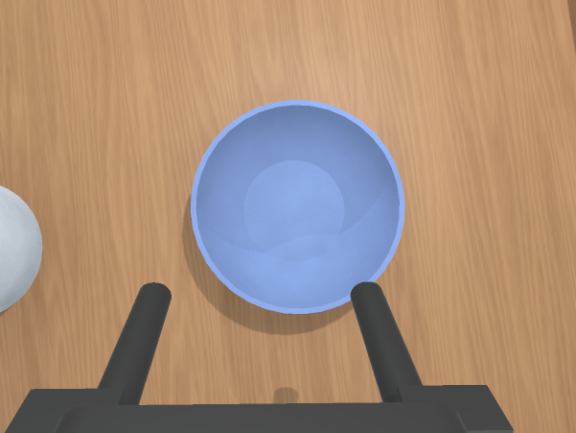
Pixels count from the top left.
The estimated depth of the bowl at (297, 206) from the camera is 297 mm.
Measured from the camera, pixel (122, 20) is 303 mm away.
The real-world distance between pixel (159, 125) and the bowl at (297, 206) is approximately 100 mm.
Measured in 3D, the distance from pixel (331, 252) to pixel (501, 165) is 123 mm.
